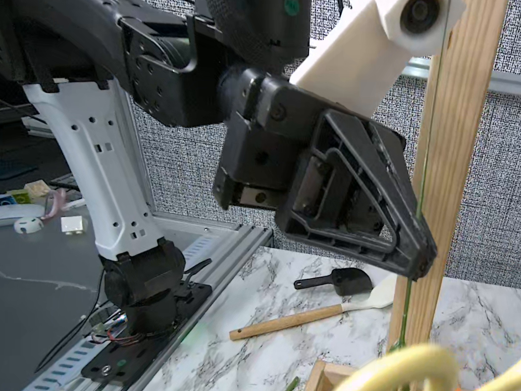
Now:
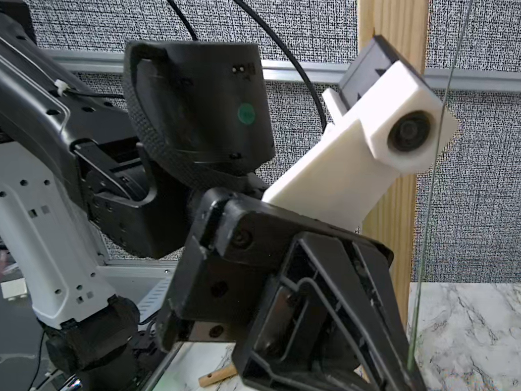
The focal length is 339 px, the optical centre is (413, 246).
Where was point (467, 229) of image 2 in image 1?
[494, 231]
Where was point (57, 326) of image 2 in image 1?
[113, 258]
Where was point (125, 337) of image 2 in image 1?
[170, 281]
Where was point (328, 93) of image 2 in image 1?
moved
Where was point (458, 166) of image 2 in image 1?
[495, 169]
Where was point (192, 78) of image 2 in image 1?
moved
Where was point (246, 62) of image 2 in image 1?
moved
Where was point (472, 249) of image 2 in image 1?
[497, 252]
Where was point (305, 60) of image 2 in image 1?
hidden
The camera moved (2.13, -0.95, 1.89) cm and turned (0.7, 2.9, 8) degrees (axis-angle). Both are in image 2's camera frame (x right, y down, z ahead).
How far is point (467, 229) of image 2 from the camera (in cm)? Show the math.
Same point in image 1: (494, 231)
Lens distortion: small
Corrected for the turn = (494, 231) rotated by (-0.7, -2.9, -8) degrees = (474, 225)
Parallax in x = 474 - 467 = 7 px, too small to triangulate
Depth by eye ≈ 76.7 cm
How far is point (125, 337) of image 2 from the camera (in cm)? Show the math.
Same point in image 1: (170, 281)
Lens distortion: small, but non-square pixels can throw off triangulation
Depth by eye ≈ 46.3 cm
